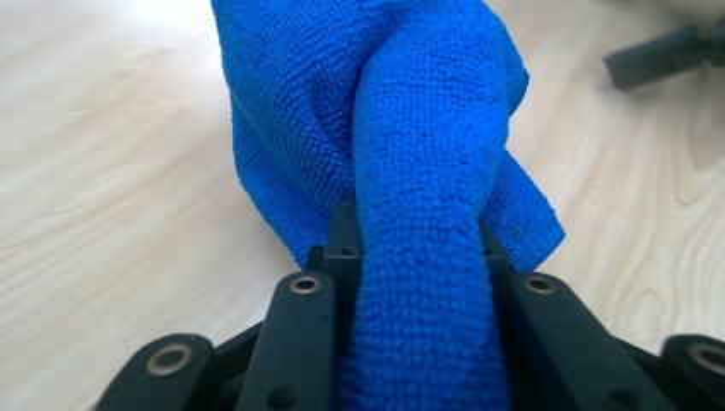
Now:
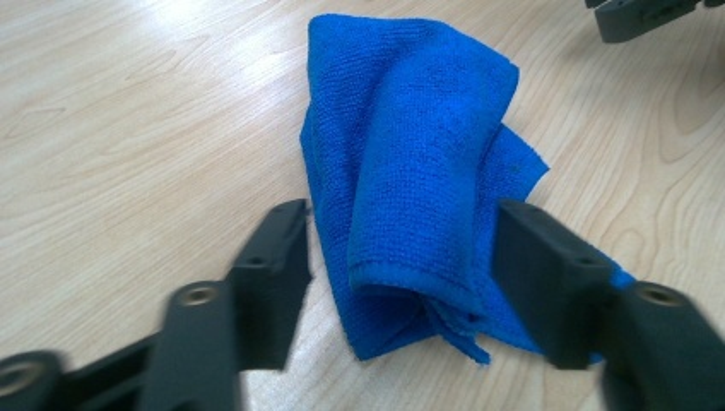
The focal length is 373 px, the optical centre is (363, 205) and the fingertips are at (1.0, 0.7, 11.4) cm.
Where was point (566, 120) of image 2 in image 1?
[578, 155]
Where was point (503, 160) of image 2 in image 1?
[501, 217]
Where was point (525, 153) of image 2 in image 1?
[534, 210]
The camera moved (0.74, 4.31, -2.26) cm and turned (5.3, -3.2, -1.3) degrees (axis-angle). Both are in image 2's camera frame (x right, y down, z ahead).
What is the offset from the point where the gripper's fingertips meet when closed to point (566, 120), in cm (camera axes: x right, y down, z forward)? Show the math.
Match in image 1: (578, 155)
Lens distortion: small
With the camera's turn undone = (578, 155) rotated by (-5.3, 3.2, 1.3) degrees = (606, 194)
Parallax in y = 194 - 120 = 74 px
Pixels from centre = 194 - 205 = -11 px
Depth = (focal length * move down - pixels from centre * move ahead) / parallax = (373 * 4.31 - (-11) * (-2.26)) / 74 = (1607.63 - 24.86) / 74 = 1582.77 / 74 = 21.4 cm
Right of the camera: about 11.8 cm
Down from the camera: about -4.9 cm
From the fingertips = (right, down, depth) - fingertips = (11.8, -4.9, 21.4) - (1.0, 0.7, 11.4) = (10.8, -5.6, 10.0) cm
Is that point where the fingertips would close? no
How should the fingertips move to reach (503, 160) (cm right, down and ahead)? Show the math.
Match in image 1: (501, 217)
Lens distortion: small
With the camera's turn undone = (501, 217) rotated by (-5.3, 3.2, 1.3) degrees = (526, 256)
Parallax in y = 256 - 160 = 96 px
Pixels from centre = 256 - 205 = 51 px
Depth = (focal length * move down - pixels from centre * move ahead) / parallax = (373 * 4.31 - 51 * (-2.26)) / 96 = (1607.63 - (-115.26)) / 96 = 1722.89 / 96 = 17.9 cm
Right of the camera = (x - centre x) * depth / focal length = (503 - 363) * 17.9 / 373 = 6.7 cm
Down from the camera = (y - centre y) * depth / focal length = (160 - 205) * 17.9 / 373 = -2.2 cm
From the fingertips = (right, down, depth) - fingertips = (6.7, -2.2, 17.9) - (1.0, 0.7, 11.4) = (5.7, -2.9, 6.5) cm
Is that point where the fingertips would close? no
